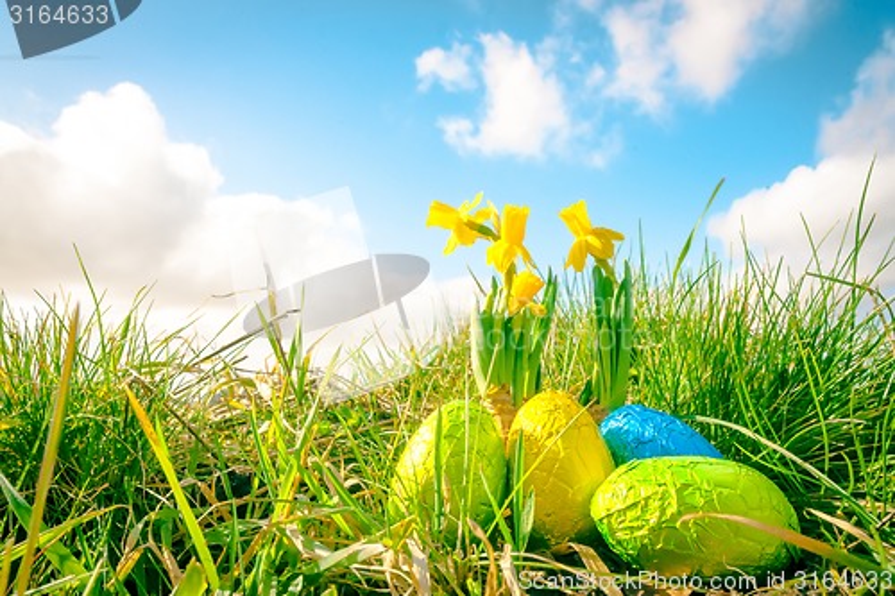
dist the blue foil wrapped egg located at [650, 435] to the grass blade located at [49, 457] in centimeters? A rough figure will do.
24
Depth estimate for the easter egg located at [693, 539], please. (Unit: centimeters) A rough figure will do.
38
Find the depth of the grass blade located at [49, 457]. (Unit: centimeters) A rough figure will do.
26
How far back from the lens is the green leaf located at [176, 489] in centimeters? A rough figure will do.
34
So how far away from us is the blue foil wrapped egg located at [650, 435] in this picture in centimeters? A rough figure will do.
44
farther from camera: point [86, 480] or point [648, 387]?
point [648, 387]
Check whether the distance from the camera to point [577, 484] is below 70 centimetres. (Y/N)
Y
What depth does the camera see point [582, 244] at in centimeters? A rough figure will do.
46
